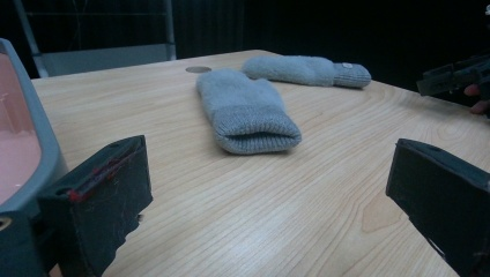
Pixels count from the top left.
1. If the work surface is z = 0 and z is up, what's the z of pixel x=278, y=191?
~0.0 centimeters
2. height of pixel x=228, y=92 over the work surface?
~3.1 centimeters
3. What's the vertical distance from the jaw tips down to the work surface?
~7.4 centimeters
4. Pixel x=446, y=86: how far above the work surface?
~4.4 centimeters
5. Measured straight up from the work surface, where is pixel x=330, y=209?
~0.0 centimeters
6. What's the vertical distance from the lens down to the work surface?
~13.7 centimeters
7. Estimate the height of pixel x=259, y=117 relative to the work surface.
~3.7 centimeters
